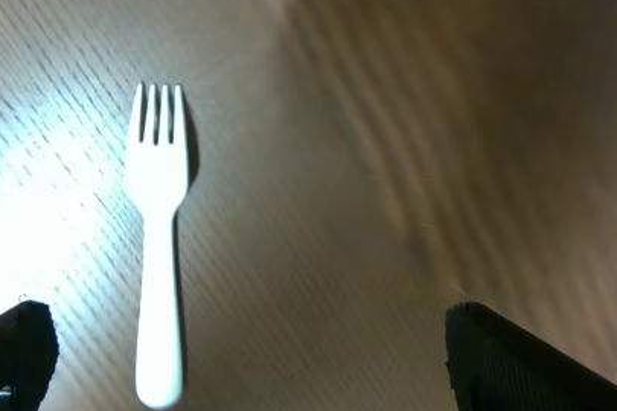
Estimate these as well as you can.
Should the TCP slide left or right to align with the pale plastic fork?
Left.
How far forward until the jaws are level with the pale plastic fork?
111 millimeters.
